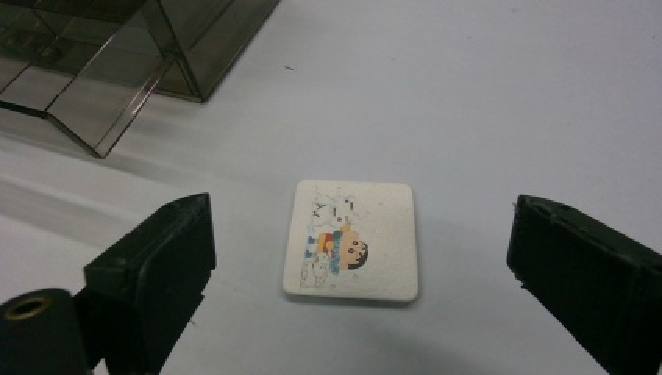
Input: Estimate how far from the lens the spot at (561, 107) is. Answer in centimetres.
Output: 20.1 centimetres
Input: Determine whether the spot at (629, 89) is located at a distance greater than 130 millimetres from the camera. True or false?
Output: True
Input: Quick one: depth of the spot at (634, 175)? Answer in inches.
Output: 6.9 inches
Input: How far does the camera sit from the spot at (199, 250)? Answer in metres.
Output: 0.081 metres
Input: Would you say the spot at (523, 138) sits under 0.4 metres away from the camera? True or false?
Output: True
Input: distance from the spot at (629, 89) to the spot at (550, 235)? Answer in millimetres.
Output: 200 millimetres
